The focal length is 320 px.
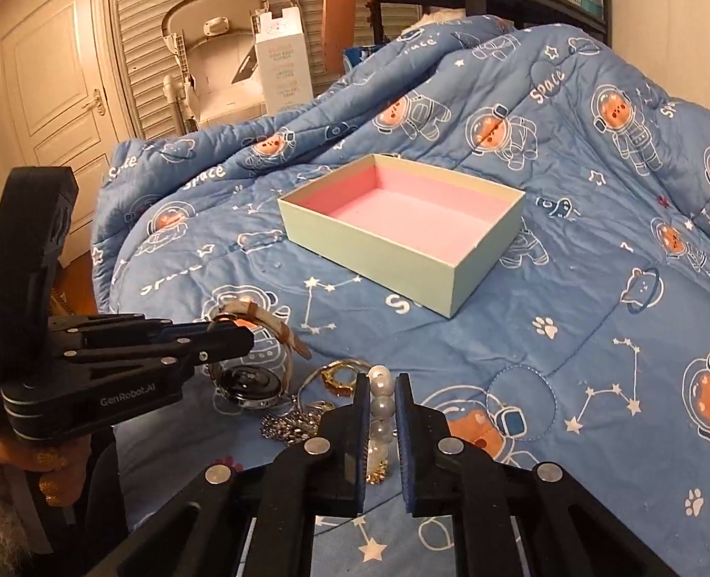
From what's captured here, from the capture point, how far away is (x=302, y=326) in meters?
0.243

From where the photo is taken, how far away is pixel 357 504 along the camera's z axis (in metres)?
0.064

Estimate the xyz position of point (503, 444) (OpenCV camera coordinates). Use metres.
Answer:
(0.087, 0.093, 0.161)

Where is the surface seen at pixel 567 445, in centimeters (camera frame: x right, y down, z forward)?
(12.8, 9.6, 14.9)

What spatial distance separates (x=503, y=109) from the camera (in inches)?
14.20

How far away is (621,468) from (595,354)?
9.3 cm

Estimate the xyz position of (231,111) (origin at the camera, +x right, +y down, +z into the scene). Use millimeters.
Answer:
(-520, -727, 1125)

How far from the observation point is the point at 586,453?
0.140 metres

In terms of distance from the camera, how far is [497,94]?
0.357 m

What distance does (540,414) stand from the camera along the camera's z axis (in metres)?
0.169

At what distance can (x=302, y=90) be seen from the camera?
2.133 feet

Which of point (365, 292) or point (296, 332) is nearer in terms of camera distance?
point (296, 332)

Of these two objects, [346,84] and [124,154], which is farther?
[346,84]

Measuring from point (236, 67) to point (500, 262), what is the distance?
59.76 inches

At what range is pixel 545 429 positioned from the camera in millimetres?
161

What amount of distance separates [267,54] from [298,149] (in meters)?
0.348

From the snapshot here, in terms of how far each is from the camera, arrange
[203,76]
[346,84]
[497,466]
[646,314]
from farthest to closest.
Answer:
[203,76] > [346,84] > [646,314] > [497,466]

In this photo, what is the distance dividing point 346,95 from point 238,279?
339 mm

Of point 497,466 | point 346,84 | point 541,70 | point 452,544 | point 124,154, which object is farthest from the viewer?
point 346,84

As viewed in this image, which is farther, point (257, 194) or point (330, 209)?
point (257, 194)

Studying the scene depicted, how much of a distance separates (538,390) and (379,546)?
0.140 metres

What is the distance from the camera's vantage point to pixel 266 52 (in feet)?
1.878

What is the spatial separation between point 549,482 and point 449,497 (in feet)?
0.080
